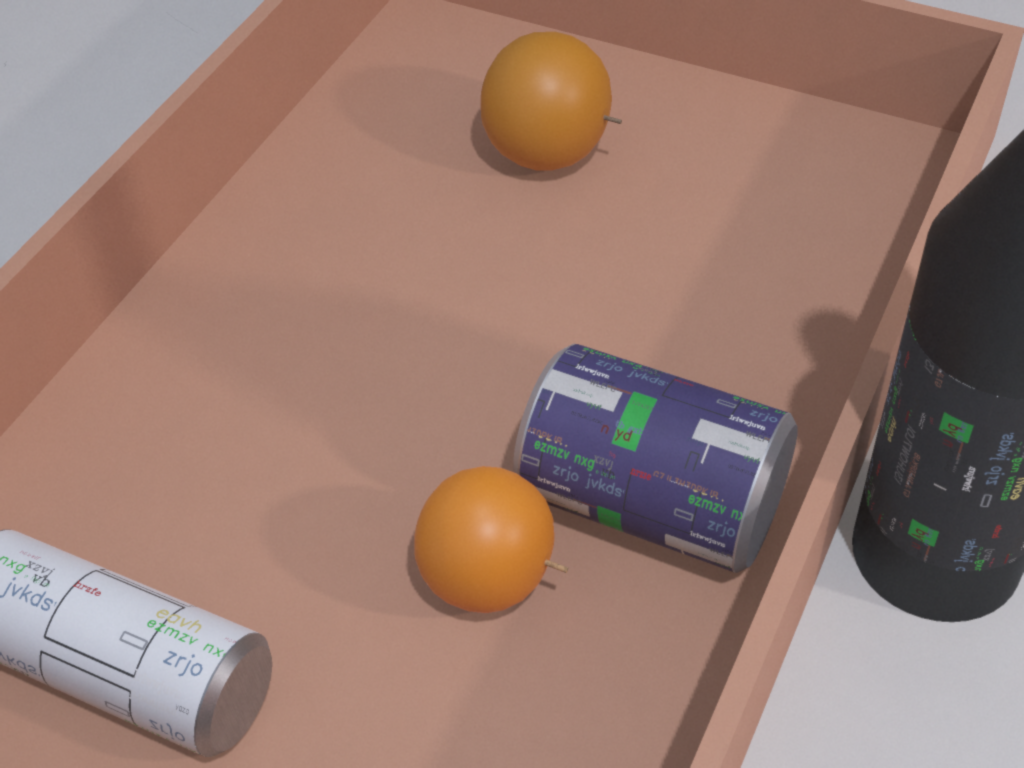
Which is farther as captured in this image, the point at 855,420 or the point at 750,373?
the point at 750,373

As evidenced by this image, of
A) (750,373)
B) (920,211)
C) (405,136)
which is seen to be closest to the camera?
(750,373)

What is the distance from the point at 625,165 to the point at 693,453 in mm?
277

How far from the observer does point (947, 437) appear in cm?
56.5

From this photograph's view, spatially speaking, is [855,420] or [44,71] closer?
[855,420]

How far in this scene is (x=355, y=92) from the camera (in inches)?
35.54

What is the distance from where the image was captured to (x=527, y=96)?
79.4 cm

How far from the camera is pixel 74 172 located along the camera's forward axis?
2.838ft

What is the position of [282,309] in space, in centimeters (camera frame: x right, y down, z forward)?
(-12.2, -3.9, 78.2)

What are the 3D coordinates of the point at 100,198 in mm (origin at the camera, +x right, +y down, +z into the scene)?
(-207, -93, 744)

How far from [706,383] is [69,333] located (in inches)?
12.80

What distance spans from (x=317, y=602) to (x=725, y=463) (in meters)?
0.193

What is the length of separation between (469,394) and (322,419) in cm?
7.4

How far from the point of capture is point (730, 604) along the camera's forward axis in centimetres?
65.4

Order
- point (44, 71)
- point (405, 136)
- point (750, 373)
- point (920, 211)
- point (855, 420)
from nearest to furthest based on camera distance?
point (855, 420) < point (750, 373) < point (920, 211) < point (405, 136) < point (44, 71)

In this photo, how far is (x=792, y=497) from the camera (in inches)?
27.24

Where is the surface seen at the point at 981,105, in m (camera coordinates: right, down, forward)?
(0.243, -0.144, 0.765)

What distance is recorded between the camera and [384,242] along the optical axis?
814 millimetres

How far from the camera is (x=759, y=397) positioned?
0.733 m

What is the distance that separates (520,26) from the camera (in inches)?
37.12

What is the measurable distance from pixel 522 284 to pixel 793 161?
0.601 ft

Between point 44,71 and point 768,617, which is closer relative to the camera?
point 768,617

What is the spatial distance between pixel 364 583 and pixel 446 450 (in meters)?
0.084
